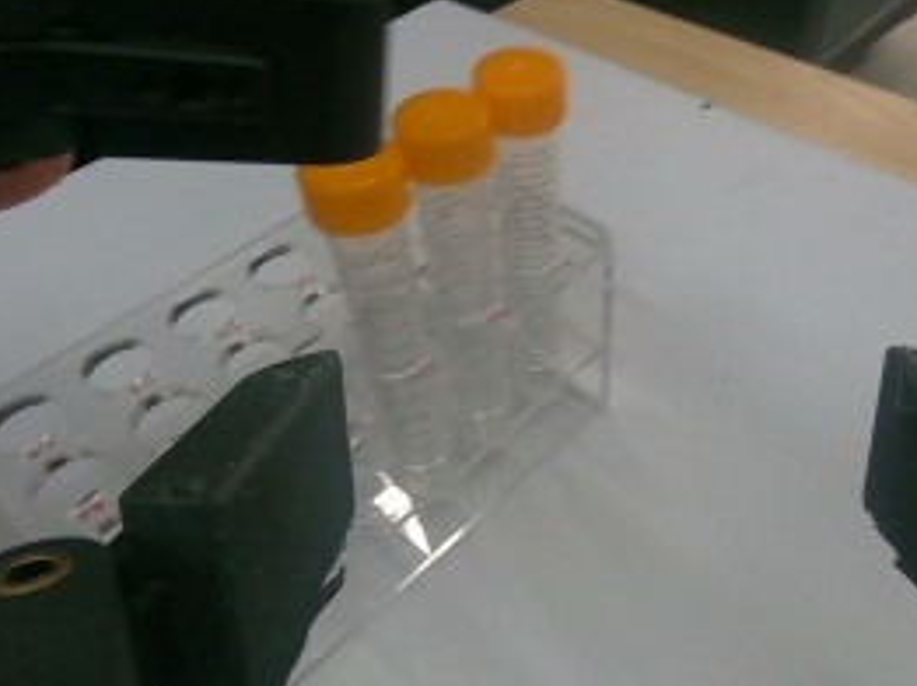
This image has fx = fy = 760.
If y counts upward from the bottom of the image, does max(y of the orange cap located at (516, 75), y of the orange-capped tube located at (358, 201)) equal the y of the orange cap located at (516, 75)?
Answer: Yes
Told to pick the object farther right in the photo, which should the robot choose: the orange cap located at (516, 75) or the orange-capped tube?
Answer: The orange cap
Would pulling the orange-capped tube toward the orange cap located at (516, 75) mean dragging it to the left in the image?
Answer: No
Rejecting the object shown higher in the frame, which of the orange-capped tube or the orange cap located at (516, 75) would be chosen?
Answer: The orange-capped tube
